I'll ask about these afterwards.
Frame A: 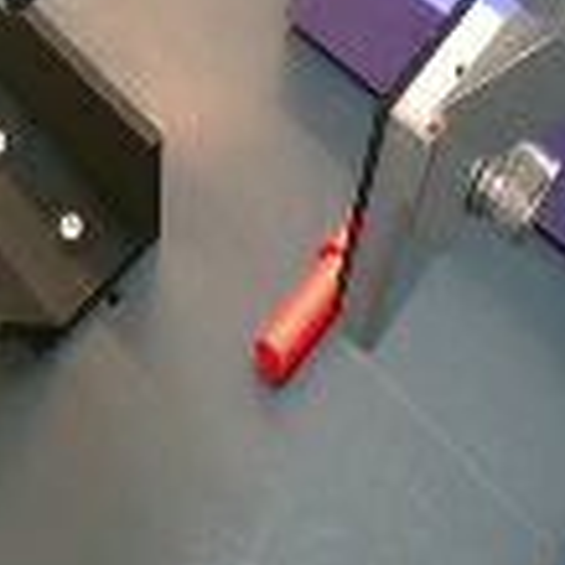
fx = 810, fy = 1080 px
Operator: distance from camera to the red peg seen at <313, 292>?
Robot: 12.9 inches
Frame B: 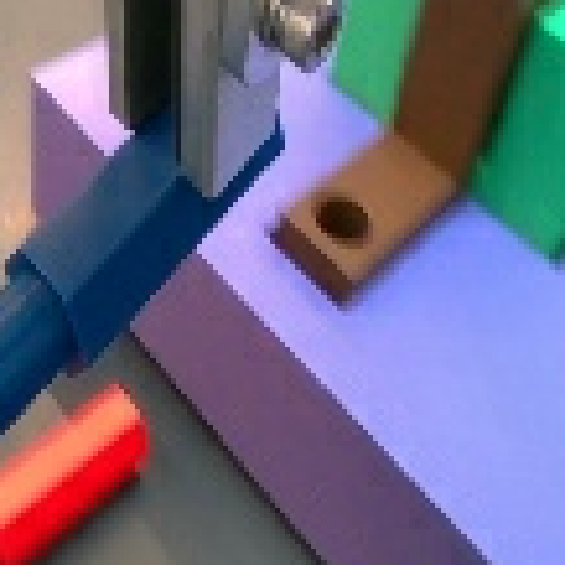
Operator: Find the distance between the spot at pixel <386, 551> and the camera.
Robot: 9.5 inches
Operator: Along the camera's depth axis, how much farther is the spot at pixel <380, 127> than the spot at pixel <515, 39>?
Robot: 2.1 inches
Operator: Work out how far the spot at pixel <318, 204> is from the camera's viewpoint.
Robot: 10.6 inches
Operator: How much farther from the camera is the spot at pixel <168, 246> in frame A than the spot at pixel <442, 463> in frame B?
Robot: 4.6 inches
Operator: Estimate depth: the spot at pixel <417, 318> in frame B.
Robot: 10.3 inches
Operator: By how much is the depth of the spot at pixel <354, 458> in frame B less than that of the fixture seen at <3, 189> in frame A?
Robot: 4.0 inches
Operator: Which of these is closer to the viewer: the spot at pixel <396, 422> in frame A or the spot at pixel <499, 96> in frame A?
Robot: the spot at pixel <499, 96> in frame A
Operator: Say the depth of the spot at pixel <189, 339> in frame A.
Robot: 13.0 inches
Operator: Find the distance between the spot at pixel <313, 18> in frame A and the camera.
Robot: 15.9 inches
